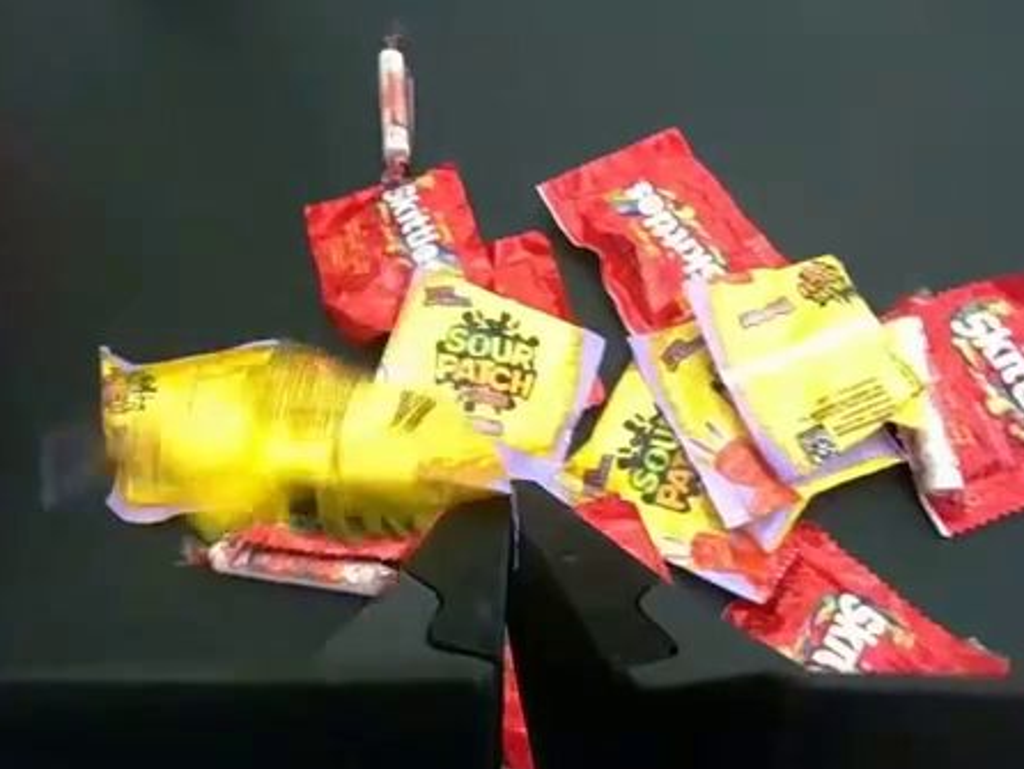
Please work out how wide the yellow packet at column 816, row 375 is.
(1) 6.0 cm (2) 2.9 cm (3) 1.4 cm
(1)
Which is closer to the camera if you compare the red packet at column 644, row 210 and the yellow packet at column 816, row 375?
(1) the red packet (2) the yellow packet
(2)
